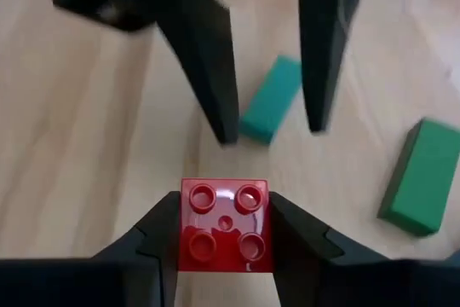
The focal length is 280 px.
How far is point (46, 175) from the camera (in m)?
0.180
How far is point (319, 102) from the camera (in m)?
0.090
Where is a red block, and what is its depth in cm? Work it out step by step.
Position in the image: (225, 243)
Edges: (225, 271), (226, 179)
Span in pixels = sqrt((226 - 225)^2 + (271 - 179)^2) = 92 px
Real span: about 3.1 cm
Distance = focal length * real span / span in pixels = 280 * 3.1 / 92 = 9.4 cm
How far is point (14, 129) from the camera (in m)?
0.201
